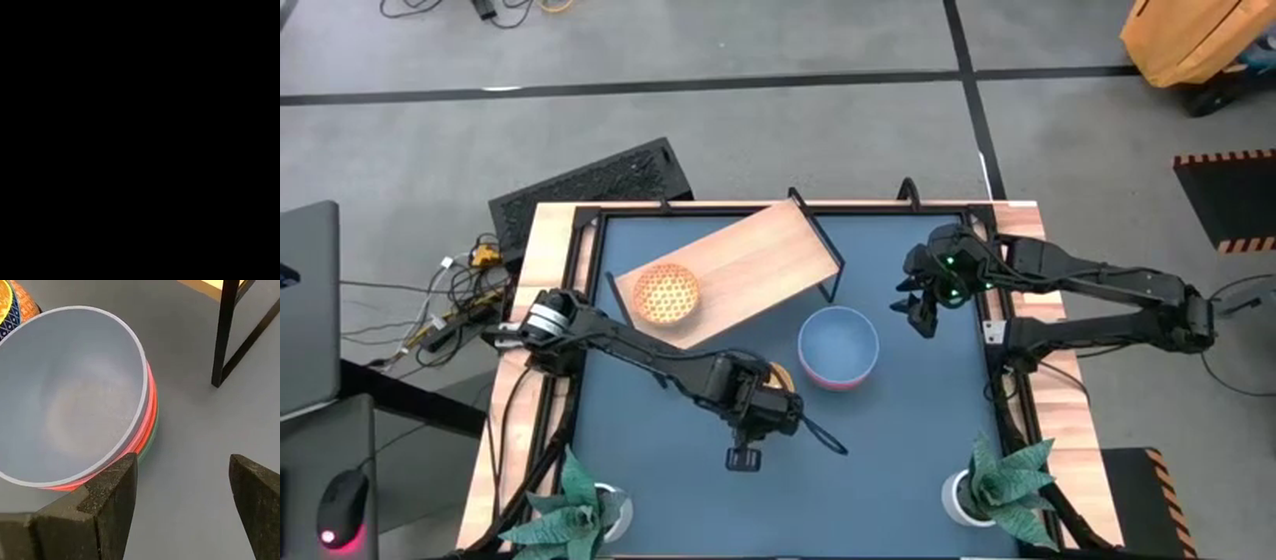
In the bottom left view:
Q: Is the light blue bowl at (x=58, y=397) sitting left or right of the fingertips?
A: Left.
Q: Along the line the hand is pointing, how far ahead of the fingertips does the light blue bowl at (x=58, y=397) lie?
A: 156 millimeters.
